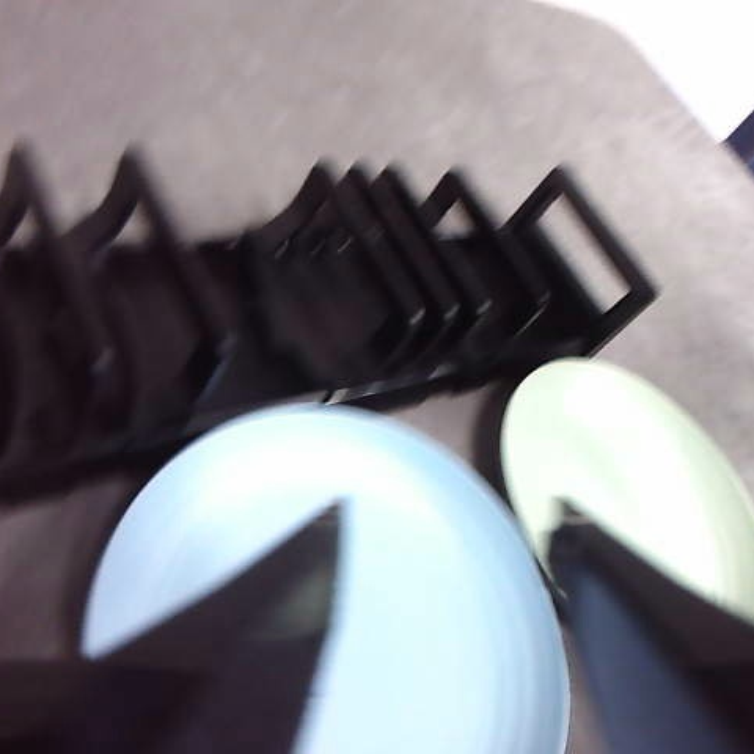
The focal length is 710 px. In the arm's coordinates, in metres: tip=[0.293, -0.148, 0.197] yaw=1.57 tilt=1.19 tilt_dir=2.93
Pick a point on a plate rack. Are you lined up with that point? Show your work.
Plate rack: at (299, 314)
Spot straight below the gripper: below the picture
Gap right in the picture ≈ -0.011 m
Gap up in the picture ≈ 0.216 m
Picture right, in the arm's axes = (cos(yaw), sin(yaw)) = (cos(1.57), sin(1.57)) = (0.001, 1.000)
Picture up, in the arm's axes = (-sin(yaw), cos(yaw)) = (-1.000, 0.001)
Move = gap right * picture right + gap up * picture up = -0.011 * (0.001, 1.000) + 0.216 * (-1.000, 0.001) = (-0.216, -0.011) m
Goal = tip + move = (0.293, -0.148) + (-0.216, -0.011) = (0.077, -0.159) m
Length of the move = sqrt((-0.216)^2 + (-0.011)^2) = 0.216 m
Lined up (within 0.02 m)? 0.216 >= 0.02, so no
